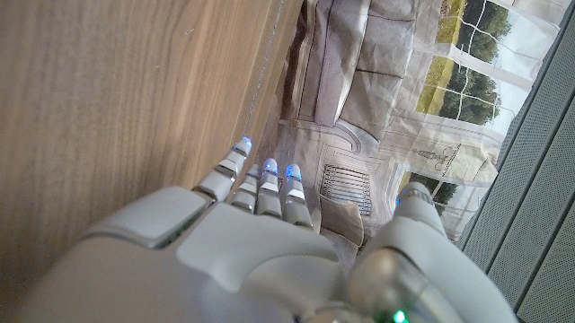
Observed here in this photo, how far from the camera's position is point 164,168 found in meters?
0.193

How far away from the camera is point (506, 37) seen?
638 millimetres

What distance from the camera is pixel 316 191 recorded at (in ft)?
2.209

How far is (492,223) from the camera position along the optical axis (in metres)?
1.310

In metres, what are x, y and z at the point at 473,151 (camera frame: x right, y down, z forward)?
(0.576, -0.051, 0.636)

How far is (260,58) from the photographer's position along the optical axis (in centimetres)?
38.5

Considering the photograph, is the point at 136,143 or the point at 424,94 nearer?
the point at 136,143

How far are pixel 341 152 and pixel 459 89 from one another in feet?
1.272

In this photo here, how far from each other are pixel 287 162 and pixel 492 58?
28.24 inches

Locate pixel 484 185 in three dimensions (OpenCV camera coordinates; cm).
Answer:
(66.3, 5.3, 68.8)

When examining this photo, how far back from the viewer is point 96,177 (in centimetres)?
12.5

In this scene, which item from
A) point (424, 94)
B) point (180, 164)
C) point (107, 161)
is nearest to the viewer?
point (107, 161)

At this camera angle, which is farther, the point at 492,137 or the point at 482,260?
the point at 482,260

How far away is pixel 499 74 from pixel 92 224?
3.263 ft

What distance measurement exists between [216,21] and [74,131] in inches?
6.12

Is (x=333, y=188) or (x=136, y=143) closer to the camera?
(x=136, y=143)

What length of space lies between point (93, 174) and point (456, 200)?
919 millimetres

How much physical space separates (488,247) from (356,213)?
1.269 meters

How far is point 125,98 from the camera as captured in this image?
0.415 feet

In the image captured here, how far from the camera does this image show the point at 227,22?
221 mm

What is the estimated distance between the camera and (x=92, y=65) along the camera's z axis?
0.102 meters

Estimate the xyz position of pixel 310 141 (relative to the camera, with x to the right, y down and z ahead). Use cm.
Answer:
(6.3, -8.1, 64.6)

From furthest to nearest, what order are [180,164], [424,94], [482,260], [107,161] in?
[482,260], [424,94], [180,164], [107,161]
